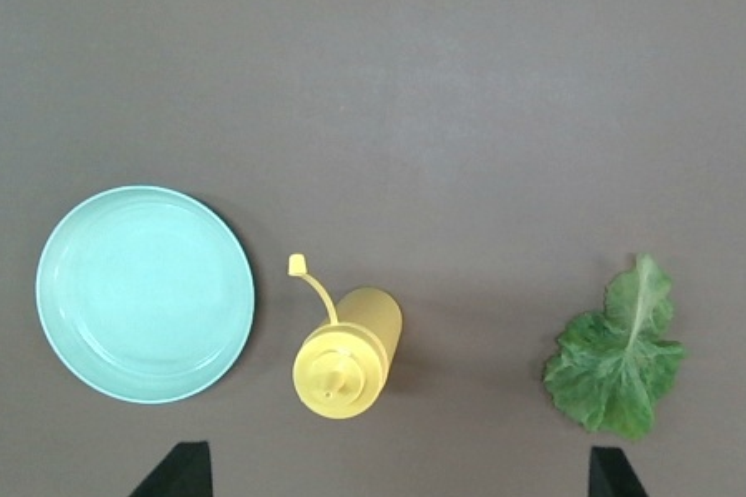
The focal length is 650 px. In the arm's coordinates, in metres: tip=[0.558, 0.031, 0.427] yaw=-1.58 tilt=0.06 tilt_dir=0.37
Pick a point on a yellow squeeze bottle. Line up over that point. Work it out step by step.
Yellow squeeze bottle: at (343, 359)
Where the gripper would land: (444, 266)
Offset right in the picture ≈ -0.064 m
Offset up in the picture ≈ -0.042 m
Picture right, in the arm's axes = (cos(yaw), sin(yaw)) = (cos(-1.58), sin(-1.58)) = (-0.009, -1.000)
Picture up, in the arm's axes = (-sin(yaw), cos(yaw)) = (1.000, -0.009)
Move = offset right × picture right + offset up × picture up = -0.064 × (-0.009, -1.000) + (-0.042) × (1.000, -0.009) = (-0.041, 0.064) m
Target = tip + move = (0.558, 0.031) + (-0.041, 0.064) = (0.517, 0.095) m
Length of the move = √((-0.041)² + 0.064²) = 0.076 m
Already lined up (within 0.02 m)? 0.076 ≥ 0.02, so no
